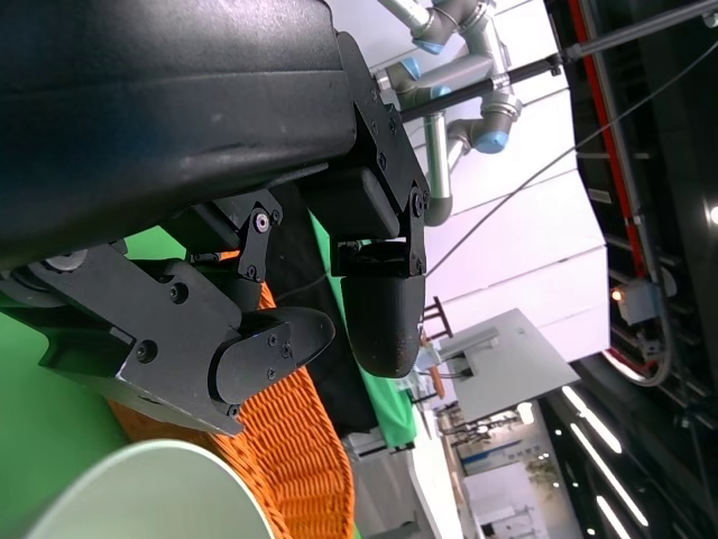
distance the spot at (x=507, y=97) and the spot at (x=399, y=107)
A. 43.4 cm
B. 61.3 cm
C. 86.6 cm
A. 43.4 cm
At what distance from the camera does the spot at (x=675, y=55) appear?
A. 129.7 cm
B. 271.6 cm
B. 271.6 cm
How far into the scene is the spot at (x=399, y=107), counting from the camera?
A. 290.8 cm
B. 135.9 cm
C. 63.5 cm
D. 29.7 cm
B. 135.9 cm
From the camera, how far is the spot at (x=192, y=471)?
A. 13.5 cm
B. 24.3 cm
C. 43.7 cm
B. 24.3 cm
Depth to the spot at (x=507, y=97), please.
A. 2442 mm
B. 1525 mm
B. 1525 mm
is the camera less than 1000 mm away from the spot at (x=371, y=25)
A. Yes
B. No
B. No
